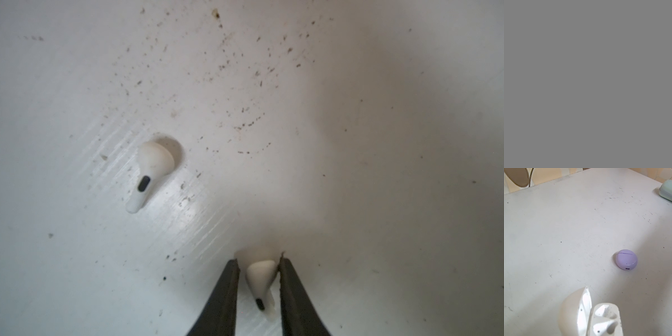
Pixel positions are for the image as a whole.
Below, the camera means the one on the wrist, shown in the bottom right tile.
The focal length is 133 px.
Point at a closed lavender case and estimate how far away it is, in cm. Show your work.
Location: (626, 259)
Edge pixels: (614, 259), (637, 259)
Size in the image = 637 - 614 = 23 px
True size: about 5.1 cm
Distance = focal length * true size / size in the image = 133 * 5.1 / 23 = 29.5 cm
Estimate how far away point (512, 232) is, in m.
0.31
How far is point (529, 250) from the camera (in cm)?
29.0
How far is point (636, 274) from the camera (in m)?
0.29
